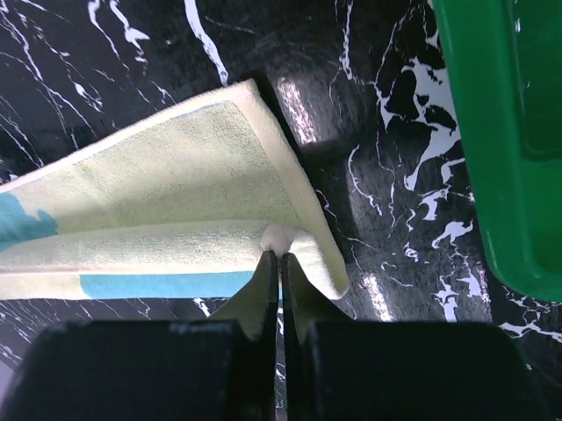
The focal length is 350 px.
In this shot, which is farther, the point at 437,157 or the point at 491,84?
the point at 437,157

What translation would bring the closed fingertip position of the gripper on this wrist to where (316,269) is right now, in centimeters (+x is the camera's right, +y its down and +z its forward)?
(2.0, 1.1, 4.2)

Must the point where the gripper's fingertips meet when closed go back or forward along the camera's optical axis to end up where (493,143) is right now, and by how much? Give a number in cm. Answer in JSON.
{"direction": "back", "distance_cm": 7.0}

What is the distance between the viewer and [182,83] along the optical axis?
17.3 cm

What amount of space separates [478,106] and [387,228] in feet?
0.361

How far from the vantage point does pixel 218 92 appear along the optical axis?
16.6cm

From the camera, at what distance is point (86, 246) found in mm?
238

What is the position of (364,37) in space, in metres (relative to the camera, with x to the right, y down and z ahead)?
(0.031, -0.069, 0.133)

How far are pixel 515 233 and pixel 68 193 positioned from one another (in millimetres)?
277

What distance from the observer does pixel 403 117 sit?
146 mm

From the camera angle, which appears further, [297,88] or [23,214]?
[23,214]

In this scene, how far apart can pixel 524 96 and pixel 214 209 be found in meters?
0.160

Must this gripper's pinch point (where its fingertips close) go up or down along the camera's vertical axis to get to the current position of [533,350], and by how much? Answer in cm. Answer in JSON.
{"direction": "down", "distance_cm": 5.9}

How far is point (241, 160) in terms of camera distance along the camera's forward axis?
0.183m

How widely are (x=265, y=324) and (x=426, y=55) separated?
0.116 meters

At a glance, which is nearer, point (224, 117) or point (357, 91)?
point (357, 91)

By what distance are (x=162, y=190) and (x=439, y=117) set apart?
0.162m

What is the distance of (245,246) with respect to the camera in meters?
0.167

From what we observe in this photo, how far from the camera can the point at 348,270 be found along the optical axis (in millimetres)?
209

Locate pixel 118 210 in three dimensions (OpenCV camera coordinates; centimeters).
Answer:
(-11.7, -0.2, 24.3)

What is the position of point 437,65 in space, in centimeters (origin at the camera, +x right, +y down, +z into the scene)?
(5.9, -5.7, 13.0)

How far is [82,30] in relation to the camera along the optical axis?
17.4 centimetres

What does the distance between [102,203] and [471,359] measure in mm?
261

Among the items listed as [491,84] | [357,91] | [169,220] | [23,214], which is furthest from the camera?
[23,214]

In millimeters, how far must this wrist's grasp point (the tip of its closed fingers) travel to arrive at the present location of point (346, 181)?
54

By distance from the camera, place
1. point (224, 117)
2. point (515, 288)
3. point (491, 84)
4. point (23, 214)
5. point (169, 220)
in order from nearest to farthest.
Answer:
point (491, 84)
point (515, 288)
point (224, 117)
point (169, 220)
point (23, 214)

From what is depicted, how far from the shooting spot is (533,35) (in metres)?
0.114
